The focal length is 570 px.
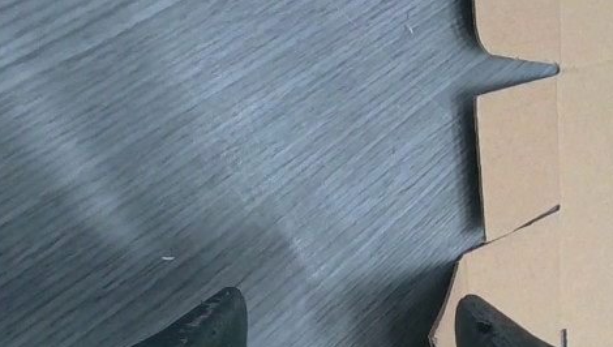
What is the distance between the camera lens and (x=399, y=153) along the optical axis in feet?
0.62

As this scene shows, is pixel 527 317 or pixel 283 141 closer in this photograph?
pixel 283 141

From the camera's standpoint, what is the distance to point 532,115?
22.1 cm

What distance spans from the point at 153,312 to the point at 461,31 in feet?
0.45

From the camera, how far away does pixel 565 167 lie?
0.24m

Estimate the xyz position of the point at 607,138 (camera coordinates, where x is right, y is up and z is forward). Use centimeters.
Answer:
(13.9, 1.6, 25.2)

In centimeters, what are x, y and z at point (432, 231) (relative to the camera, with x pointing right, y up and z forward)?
(4.6, -2.1, 19.9)

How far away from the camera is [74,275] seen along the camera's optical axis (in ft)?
0.45

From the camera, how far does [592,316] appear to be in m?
0.26

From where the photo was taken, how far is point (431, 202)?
0.20 meters

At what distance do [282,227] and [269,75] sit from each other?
0.142 ft

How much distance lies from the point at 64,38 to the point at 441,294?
5.80 inches

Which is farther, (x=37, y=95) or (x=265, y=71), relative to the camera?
(x=265, y=71)

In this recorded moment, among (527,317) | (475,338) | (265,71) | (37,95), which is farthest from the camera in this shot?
(527,317)

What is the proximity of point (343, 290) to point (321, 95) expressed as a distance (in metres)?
0.06

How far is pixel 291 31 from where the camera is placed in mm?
163

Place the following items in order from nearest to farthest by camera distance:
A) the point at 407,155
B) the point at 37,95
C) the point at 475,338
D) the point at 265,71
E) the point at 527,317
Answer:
the point at 475,338 < the point at 37,95 < the point at 265,71 < the point at 407,155 < the point at 527,317

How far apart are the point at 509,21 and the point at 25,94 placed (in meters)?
0.16

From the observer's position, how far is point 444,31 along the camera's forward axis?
193mm

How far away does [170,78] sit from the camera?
5.76 inches

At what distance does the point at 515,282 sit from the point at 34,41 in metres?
0.19

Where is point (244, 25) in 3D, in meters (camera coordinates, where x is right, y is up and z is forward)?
(-0.016, 0.039, 0.155)

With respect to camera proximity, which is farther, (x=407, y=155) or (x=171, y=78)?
(x=407, y=155)
